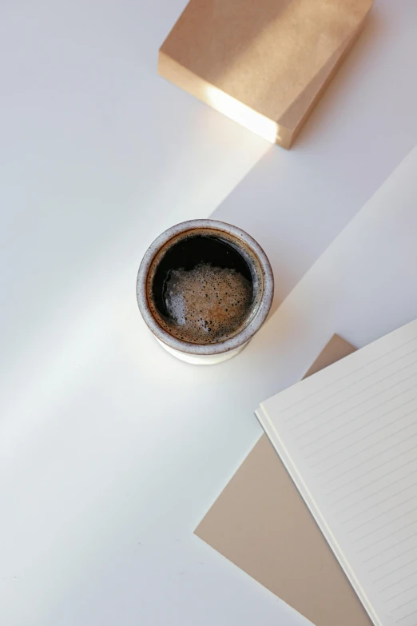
Width-wise, the black coffee seen at (203,289) comes in at 6.7 centimetres.
Width-wise, the coffee cup seen at (204,290) comes in at 8.4 centimetres.
Width-wise, the white ceramic mug seen at (256,281) comes in at 8.2 centimetres.
Width-wise, the cup rim seen at (238,336) comes in at 8.1 centimetres.
The image puts the coffee cup seen at (204,290) at a depth of 57.6 centimetres.
